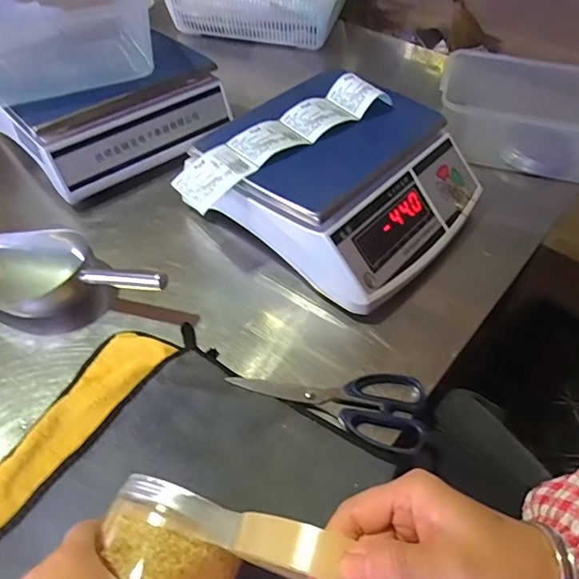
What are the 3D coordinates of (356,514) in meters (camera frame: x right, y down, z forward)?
(0.035, 0.119, 0.253)

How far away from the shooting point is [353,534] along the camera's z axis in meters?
0.251

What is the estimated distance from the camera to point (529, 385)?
0.830 metres

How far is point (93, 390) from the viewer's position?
1.496ft

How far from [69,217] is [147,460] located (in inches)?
14.71

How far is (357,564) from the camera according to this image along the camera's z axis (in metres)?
0.224

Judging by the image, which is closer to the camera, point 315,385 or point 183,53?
point 315,385

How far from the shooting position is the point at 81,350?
50.5cm

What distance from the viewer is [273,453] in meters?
0.425

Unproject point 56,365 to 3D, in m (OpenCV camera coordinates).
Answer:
(-0.240, 0.079, 0.493)

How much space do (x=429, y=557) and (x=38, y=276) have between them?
1.618ft

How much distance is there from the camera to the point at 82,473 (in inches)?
16.10

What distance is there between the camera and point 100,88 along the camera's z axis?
0.662 m

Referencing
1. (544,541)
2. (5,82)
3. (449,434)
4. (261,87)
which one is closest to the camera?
(544,541)

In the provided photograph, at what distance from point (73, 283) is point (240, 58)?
0.762 m

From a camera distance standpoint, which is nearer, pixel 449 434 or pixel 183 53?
pixel 449 434

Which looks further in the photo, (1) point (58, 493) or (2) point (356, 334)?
(2) point (356, 334)

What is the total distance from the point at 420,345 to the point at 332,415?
13.3 centimetres

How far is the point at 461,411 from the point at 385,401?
9.9 centimetres

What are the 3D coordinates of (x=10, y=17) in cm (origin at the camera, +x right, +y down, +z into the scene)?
(-41.0, -40.0, 70.3)

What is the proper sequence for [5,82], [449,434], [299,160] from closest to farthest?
[449,434] → [299,160] → [5,82]

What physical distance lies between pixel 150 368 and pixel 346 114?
38.5 centimetres

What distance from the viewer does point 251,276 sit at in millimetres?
582
